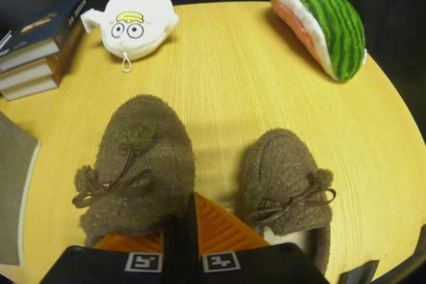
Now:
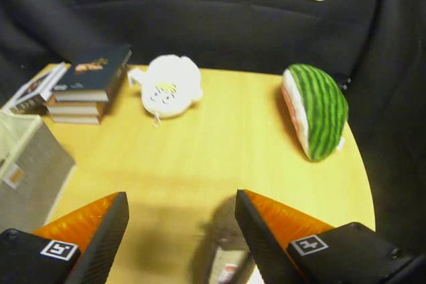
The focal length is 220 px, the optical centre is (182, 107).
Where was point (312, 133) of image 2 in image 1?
[332, 43]
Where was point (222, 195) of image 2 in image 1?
[240, 145]
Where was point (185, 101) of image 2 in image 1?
[158, 31]
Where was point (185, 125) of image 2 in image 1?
[165, 63]
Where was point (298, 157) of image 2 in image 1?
[320, 79]
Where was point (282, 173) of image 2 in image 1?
[311, 100]
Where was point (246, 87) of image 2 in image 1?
[228, 17]
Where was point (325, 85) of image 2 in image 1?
out of view
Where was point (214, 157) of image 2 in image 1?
[215, 94]
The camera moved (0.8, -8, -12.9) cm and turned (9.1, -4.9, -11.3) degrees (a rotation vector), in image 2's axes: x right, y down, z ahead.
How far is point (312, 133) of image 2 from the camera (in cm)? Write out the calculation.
Match in image 1: (332, 43)
Lens distortion: too large to triangulate
Estimated depth ~ 40.2 cm
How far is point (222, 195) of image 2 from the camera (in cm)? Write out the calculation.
Match in image 1: (240, 145)
Lens distortion: too large to triangulate
Estimated depth ~ 37.6 cm
